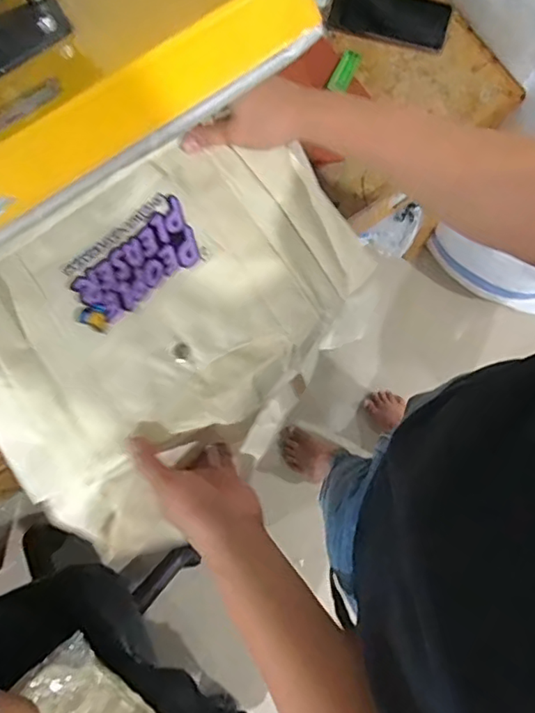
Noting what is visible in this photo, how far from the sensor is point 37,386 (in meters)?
0.511

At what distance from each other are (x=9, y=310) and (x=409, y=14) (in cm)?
63.5

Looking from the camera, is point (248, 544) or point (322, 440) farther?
point (322, 440)

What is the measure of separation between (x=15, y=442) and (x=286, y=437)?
0.948 metres

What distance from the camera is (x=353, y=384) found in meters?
1.452

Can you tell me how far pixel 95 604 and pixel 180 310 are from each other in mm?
792

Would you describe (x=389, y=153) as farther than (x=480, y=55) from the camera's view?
No

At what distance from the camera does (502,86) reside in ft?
2.251

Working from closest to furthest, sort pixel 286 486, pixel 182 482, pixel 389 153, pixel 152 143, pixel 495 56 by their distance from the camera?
pixel 152 143 → pixel 389 153 → pixel 182 482 → pixel 495 56 → pixel 286 486

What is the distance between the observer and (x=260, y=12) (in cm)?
27.9

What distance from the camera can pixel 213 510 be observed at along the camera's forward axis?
0.446 m

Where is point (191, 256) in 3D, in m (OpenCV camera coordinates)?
(-0.066, -0.091, 0.495)

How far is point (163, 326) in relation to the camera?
0.501m

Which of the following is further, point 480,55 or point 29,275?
point 480,55

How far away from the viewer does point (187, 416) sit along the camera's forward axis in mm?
492

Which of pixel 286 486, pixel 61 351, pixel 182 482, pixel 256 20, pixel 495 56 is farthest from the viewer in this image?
pixel 286 486

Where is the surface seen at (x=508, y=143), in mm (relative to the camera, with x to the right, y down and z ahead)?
(179, -158, 377)

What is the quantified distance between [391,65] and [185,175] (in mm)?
384

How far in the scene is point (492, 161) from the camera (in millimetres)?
381

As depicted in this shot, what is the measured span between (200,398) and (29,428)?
0.154m

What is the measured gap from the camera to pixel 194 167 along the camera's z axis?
19.92 inches

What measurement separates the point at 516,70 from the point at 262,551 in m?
0.677

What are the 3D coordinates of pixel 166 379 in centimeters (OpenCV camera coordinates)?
(-8.7, 1.8, 49.7)
